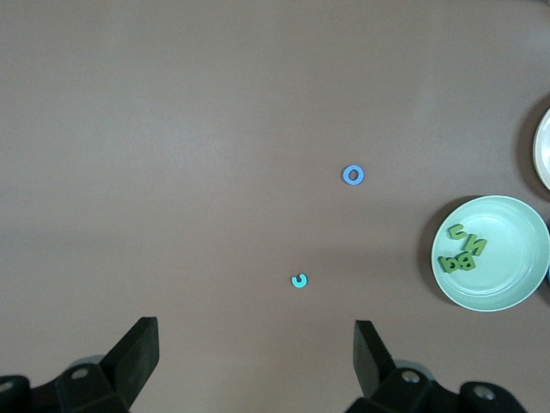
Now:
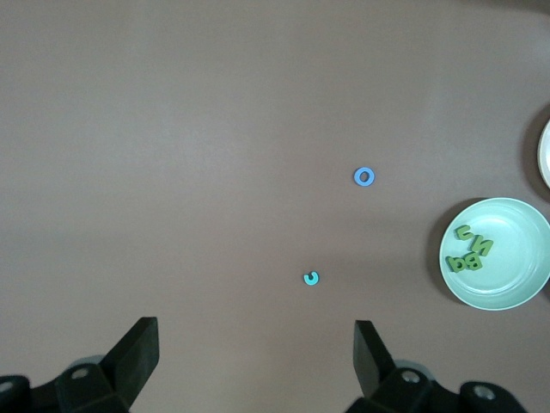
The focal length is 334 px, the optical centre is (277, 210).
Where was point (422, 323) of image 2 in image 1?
[414, 325]
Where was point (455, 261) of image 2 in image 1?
[447, 261]
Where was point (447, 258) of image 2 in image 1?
[439, 258]
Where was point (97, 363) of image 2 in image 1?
on the gripper
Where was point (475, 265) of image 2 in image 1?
[468, 265]
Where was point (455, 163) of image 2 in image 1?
[448, 159]
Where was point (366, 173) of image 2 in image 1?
[355, 171]
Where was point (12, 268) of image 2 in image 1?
out of view
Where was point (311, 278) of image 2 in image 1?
[299, 280]
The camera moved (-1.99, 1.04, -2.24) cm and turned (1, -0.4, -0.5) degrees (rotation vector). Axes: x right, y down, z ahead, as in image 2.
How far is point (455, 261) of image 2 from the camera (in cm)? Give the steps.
Match in image 1: (447, 261)
Lens distortion: small
With the camera's turn undone = (447, 261) rotated by (-1, 0.4, 0.5) degrees = (450, 269)
Parallax in y = 269 - 261 = 8 px, too small to triangulate
Estimated depth ≈ 58.4 cm
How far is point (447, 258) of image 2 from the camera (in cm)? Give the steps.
Match in image 1: (439, 258)
Lens distortion: small
With the camera's turn undone = (439, 258) rotated by (-1, 0.4, 0.5) degrees = (442, 266)
Parallax in y = 266 - 258 = 8 px, too small to triangulate
Estimated depth ≈ 58.6 cm
